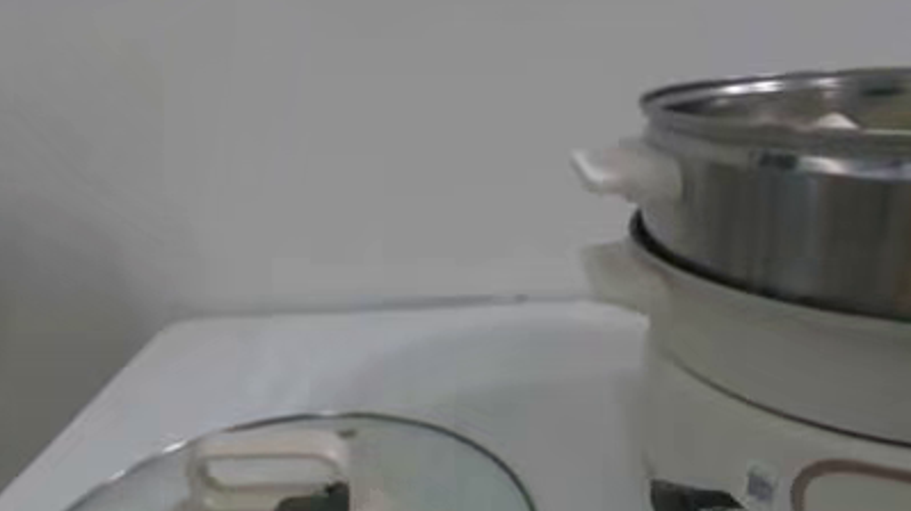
depth to the handle near column 626, row 172 = 36.4 cm
the handle near column 626, row 172 est. width = 4.7 cm
